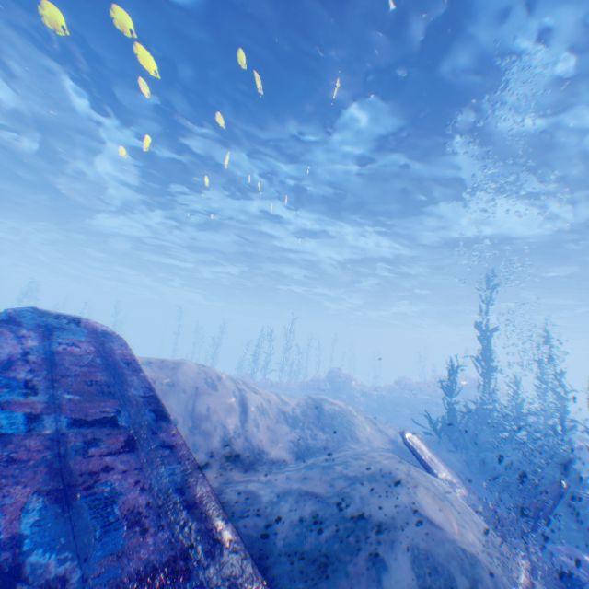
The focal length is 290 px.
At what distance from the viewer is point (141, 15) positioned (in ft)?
27.8

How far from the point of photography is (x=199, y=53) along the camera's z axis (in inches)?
368

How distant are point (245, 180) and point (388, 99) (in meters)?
8.27

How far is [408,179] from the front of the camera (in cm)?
1387

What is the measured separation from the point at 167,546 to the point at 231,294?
44.5 meters

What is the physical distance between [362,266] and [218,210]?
43.3 feet

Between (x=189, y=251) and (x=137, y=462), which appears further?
(x=189, y=251)

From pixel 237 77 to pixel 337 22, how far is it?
12.0 ft

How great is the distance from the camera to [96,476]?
325cm

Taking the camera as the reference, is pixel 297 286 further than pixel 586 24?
Yes

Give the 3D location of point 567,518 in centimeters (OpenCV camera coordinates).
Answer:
(777, 638, 838)

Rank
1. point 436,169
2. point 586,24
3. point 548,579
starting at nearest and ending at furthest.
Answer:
point 548,579 < point 586,24 < point 436,169

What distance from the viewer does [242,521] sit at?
441cm

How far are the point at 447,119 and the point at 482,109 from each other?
1.04m

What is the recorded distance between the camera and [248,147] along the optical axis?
1326 centimetres

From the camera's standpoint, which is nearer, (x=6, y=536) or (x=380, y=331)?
(x=6, y=536)

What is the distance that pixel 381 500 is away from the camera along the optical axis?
4.52 meters

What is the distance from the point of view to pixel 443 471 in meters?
6.51

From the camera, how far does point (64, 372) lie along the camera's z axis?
13.1 feet

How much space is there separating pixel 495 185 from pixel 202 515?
52.9 feet

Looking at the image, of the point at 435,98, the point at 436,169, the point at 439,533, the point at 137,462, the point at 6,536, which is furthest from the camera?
the point at 436,169

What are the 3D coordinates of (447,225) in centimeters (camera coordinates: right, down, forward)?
(905, -405, 1739)

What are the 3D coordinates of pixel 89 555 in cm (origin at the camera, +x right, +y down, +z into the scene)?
(-188, 239, 270)
